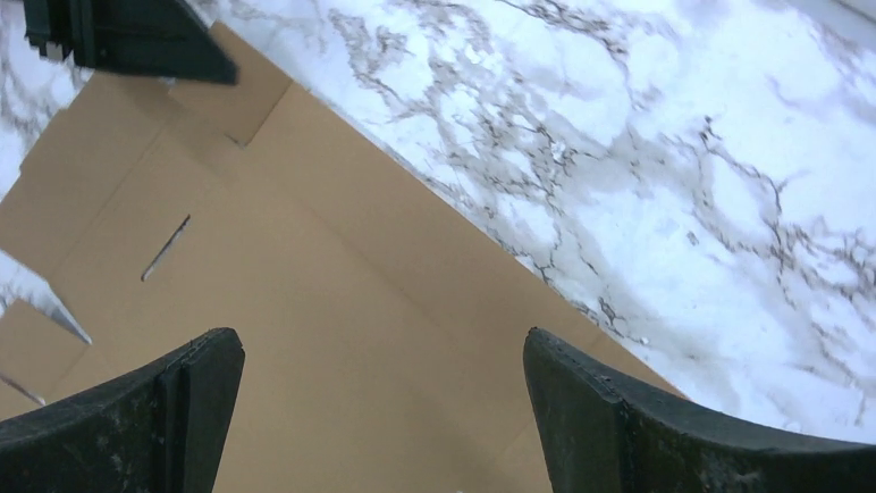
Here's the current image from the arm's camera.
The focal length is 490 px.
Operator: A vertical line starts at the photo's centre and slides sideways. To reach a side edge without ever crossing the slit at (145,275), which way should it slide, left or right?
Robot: Right
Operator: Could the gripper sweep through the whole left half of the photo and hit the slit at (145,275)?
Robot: Yes
